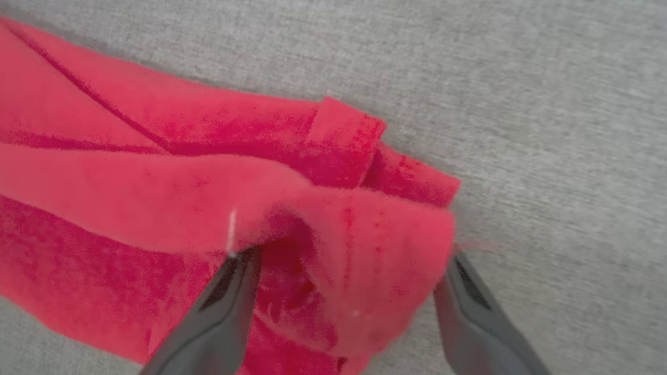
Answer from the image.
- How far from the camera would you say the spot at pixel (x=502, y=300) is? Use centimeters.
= 13.1
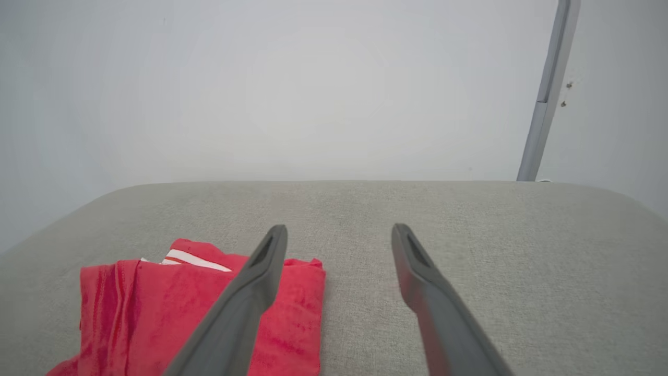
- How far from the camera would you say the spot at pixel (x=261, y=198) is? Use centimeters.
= 45.6
